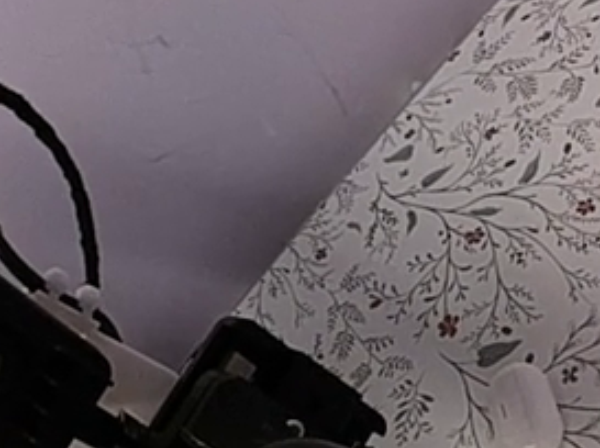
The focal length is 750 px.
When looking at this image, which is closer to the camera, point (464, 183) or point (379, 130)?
point (464, 183)

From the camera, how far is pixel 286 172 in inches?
30.35

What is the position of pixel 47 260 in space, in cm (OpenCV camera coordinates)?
(-24.2, 3.4, 69.1)

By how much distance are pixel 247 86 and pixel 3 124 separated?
0.237 m

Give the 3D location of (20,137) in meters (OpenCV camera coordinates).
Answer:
(-0.253, -0.078, 0.645)

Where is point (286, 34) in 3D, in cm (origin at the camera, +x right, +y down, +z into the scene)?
(-1.5, -18.6, 72.3)

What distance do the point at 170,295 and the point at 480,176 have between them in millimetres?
345

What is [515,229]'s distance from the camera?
523 mm

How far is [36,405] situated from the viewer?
170 millimetres

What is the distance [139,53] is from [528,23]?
362 mm

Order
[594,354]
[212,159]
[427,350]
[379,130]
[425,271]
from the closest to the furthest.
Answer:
[594,354] < [427,350] < [425,271] < [212,159] < [379,130]

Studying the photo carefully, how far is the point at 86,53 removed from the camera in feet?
2.136

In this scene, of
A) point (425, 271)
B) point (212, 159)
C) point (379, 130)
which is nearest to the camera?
point (425, 271)

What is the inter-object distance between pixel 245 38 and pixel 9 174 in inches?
10.07

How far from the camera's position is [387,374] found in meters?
0.524

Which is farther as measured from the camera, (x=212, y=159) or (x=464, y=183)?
(x=212, y=159)

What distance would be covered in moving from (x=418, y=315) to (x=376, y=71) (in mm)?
330

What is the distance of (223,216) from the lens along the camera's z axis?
2.478ft

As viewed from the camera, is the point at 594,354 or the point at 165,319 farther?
the point at 165,319

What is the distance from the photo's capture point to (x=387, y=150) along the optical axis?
27.17 inches

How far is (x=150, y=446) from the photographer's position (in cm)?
20.0

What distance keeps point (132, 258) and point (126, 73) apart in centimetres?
18.0

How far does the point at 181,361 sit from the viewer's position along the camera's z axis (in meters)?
0.787
